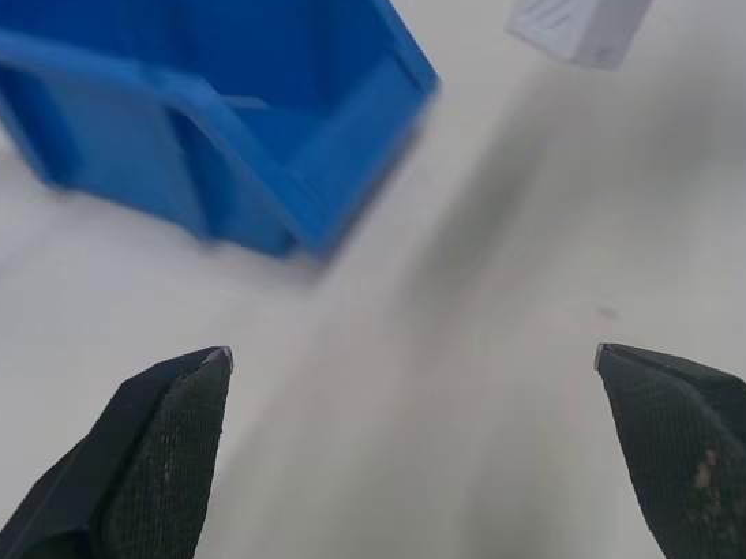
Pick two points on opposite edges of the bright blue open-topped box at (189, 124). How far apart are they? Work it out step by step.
Physical size ≈ 18.3 cm
Endpoints: (3, 124), (418, 124)
Apparent size = 418 - 3 = 415 px
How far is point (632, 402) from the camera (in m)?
0.091
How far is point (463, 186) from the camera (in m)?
0.254
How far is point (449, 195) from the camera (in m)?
0.251
